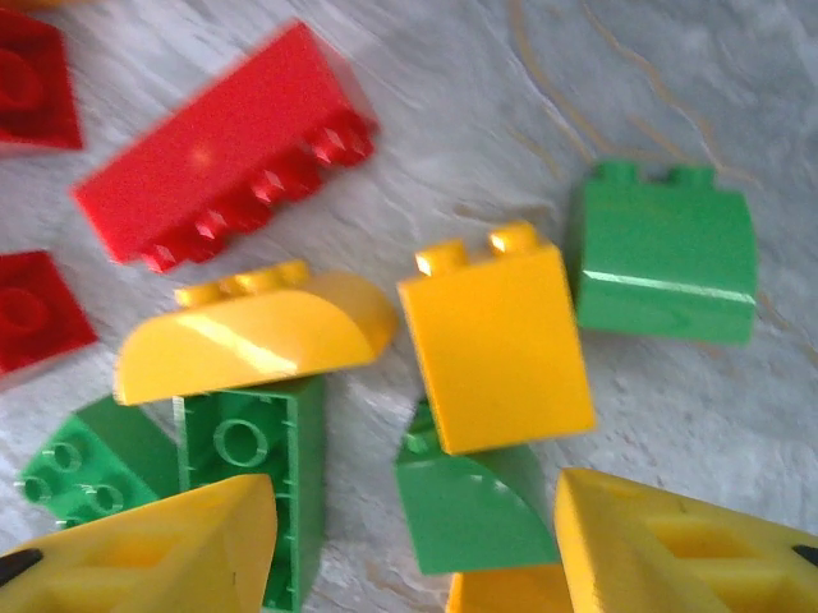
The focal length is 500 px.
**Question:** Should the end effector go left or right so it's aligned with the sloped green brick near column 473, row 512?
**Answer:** right

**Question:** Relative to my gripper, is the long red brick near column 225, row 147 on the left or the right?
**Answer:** left

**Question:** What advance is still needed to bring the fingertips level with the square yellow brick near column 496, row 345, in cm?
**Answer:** 1.8 cm

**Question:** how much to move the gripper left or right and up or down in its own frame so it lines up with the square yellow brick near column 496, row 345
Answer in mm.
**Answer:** 16 mm right, 22 mm up

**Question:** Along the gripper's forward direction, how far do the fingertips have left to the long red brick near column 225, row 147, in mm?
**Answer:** 36 mm

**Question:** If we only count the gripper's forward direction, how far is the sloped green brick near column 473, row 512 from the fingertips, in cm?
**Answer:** 0.9 cm

